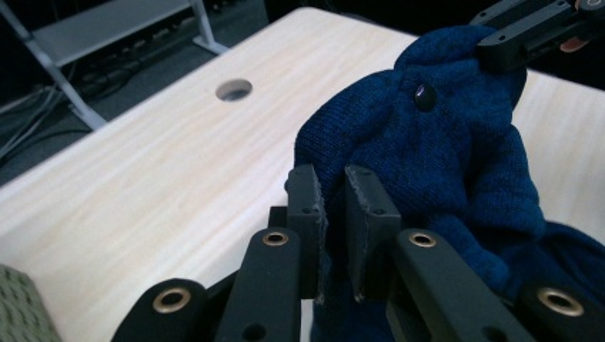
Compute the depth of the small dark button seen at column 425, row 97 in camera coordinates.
129 mm

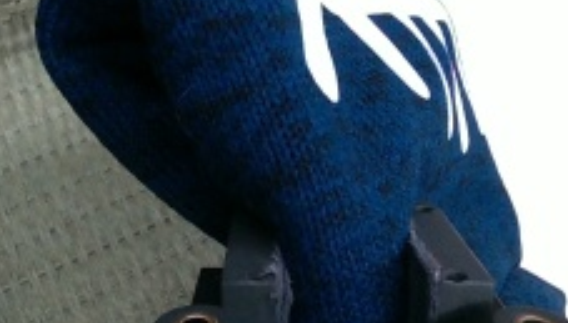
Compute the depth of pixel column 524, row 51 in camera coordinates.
483 mm

